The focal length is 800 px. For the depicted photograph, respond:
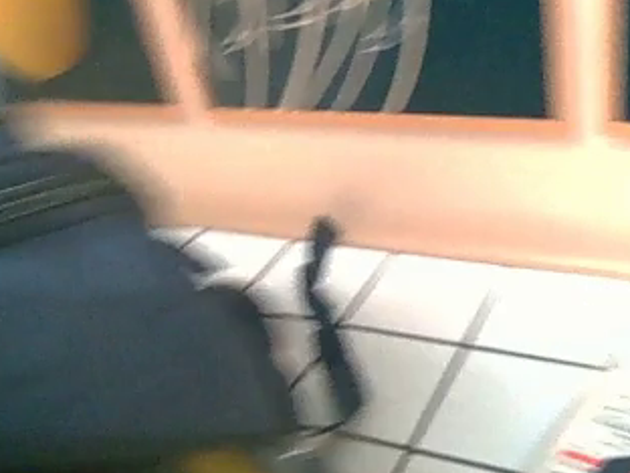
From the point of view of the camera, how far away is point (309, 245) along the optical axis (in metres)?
0.703

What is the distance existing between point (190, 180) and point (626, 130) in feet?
1.336

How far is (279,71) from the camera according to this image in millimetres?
664

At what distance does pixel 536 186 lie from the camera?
601mm

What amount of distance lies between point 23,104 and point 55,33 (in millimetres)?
107

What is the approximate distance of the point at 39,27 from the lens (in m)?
0.767

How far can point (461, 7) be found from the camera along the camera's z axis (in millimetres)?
560

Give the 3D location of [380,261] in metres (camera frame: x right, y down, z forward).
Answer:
(0.055, 0.021, 0.664)

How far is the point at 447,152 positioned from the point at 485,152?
0.031 meters

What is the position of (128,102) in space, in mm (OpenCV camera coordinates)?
(-172, -124, 764)

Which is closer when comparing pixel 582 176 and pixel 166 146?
pixel 582 176

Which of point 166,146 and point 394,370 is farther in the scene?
point 166,146

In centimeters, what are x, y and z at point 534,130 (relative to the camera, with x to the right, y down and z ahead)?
(16.1, -7.7, 57.9)

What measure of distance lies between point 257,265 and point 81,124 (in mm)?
252

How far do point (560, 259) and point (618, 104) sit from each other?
0.442 ft

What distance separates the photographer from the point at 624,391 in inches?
18.60

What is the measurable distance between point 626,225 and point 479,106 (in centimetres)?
14.1

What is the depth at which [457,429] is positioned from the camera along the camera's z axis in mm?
485

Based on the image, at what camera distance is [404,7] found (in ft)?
1.907

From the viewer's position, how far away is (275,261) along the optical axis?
69.8 centimetres
